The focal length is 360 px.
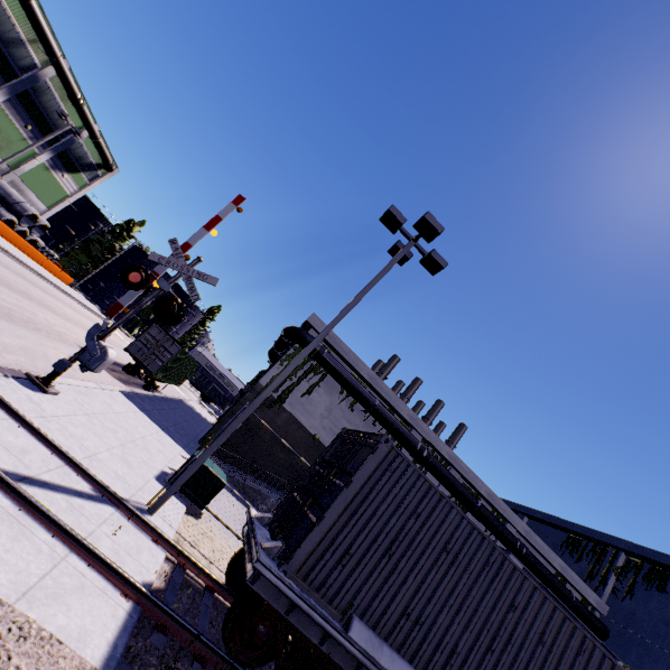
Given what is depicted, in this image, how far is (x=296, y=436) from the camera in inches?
912

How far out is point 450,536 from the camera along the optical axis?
6.22m

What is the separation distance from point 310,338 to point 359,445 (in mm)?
16495

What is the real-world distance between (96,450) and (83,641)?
5.42m

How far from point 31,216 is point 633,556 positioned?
61780mm

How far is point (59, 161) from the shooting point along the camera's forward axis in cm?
4182

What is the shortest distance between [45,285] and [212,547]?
100 ft

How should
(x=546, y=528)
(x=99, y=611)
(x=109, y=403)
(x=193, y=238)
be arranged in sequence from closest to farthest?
(x=99, y=611) < (x=193, y=238) < (x=109, y=403) < (x=546, y=528)

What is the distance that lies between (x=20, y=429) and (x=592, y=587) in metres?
38.0

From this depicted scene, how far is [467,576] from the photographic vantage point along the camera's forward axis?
6143 mm

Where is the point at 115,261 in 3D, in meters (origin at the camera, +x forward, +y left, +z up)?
(66.59, 39.93, 13.29)

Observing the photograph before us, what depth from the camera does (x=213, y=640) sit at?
5722 millimetres

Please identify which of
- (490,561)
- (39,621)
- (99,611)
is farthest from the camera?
(490,561)

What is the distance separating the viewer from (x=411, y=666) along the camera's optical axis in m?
5.57

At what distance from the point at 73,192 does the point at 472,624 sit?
193ft

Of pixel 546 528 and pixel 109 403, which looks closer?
pixel 109 403

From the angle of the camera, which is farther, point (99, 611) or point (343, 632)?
point (343, 632)

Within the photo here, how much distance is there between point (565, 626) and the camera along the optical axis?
6440mm

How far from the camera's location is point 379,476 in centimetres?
611

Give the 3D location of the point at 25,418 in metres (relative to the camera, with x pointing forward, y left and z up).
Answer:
(6.69, 5.70, -1.55)

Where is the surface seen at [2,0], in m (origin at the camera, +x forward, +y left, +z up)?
(27.73, 24.71, 24.87)

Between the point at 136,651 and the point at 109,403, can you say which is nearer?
the point at 136,651

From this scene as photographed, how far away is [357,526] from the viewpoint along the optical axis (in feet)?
19.2
